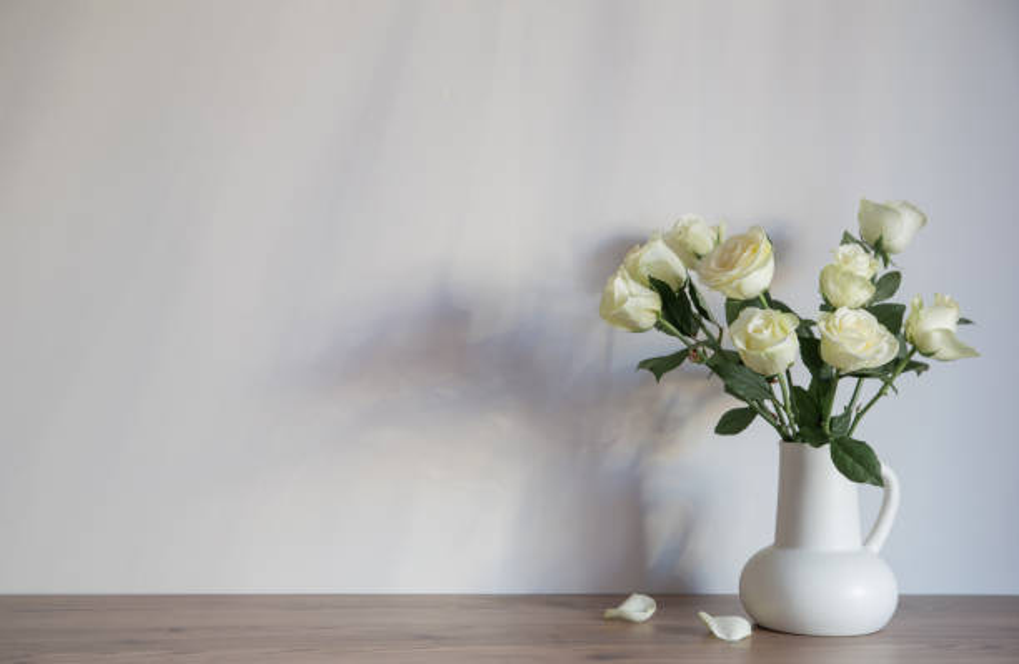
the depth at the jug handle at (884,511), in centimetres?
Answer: 131.3 centimetres
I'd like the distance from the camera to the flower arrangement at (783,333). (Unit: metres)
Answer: 1.218 metres
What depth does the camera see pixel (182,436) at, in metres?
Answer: 1.350 metres
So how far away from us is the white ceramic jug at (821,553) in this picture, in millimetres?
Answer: 1267 millimetres
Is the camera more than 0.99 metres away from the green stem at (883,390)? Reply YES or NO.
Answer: YES
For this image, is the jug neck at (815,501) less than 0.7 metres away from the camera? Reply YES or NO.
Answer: NO
